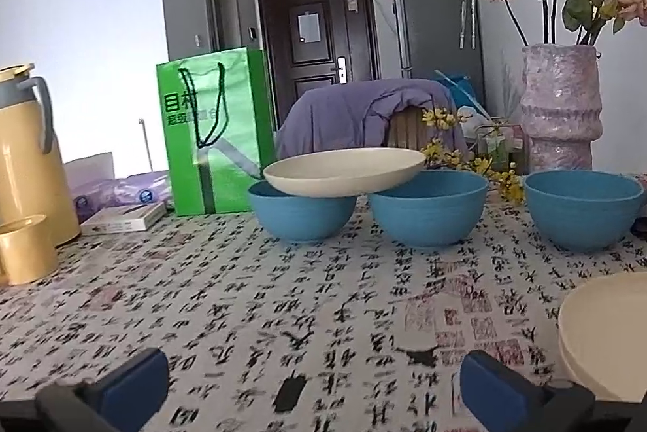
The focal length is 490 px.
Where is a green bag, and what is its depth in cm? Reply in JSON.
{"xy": [215, 99], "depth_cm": 75.5}
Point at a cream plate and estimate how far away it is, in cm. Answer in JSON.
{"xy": [313, 182], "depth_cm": 50.6}
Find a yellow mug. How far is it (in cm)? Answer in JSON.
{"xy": [22, 253], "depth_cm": 57.1}
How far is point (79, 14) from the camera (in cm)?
275.4
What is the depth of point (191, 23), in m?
3.17
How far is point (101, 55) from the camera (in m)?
2.83
